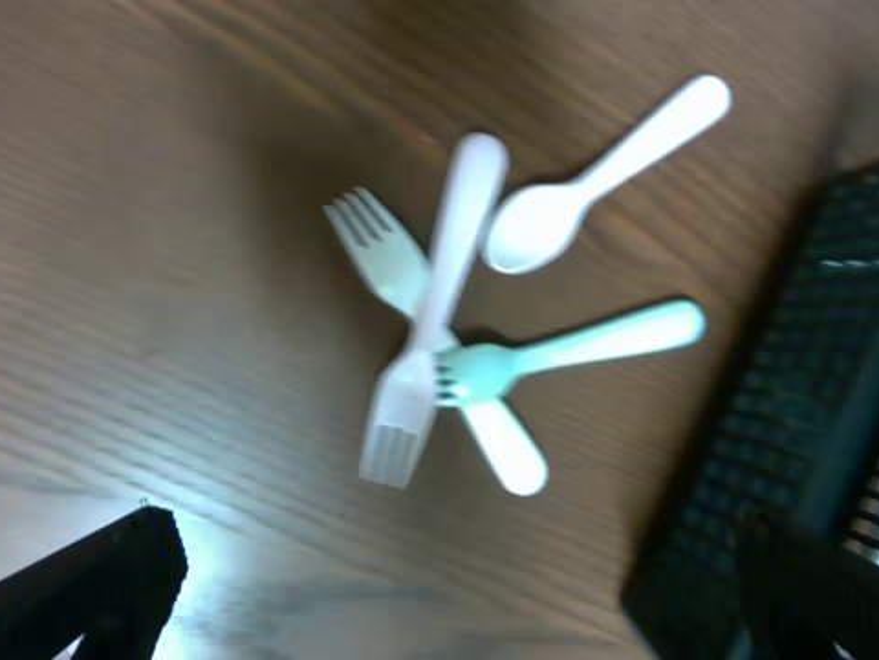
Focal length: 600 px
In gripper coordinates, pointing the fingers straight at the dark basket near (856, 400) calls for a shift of 16.2 cm right and 5.6 cm down.
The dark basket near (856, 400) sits 21.4 cm from the gripper's fingertips.
